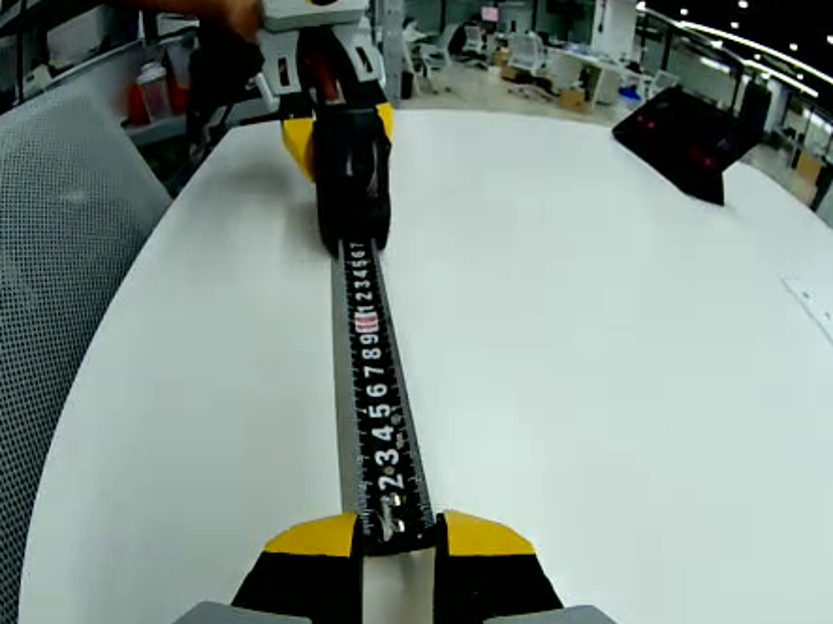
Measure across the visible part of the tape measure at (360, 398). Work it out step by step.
Real size ≈ 3.0 cm
Edge pixels: (336, 404), (404, 390)
Size in pixels = sqrt((404 - 336)^2 + (404 - 390)^2) = 69 px
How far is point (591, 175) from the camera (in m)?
0.367
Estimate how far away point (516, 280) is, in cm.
23.1
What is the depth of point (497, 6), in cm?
431.5
